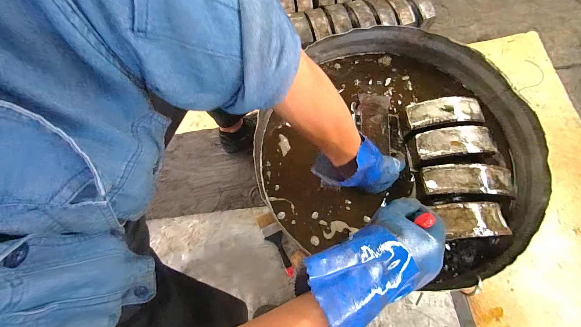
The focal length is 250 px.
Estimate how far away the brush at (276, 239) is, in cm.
79.9
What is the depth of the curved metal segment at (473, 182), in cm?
49.6
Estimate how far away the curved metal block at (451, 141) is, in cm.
52.3
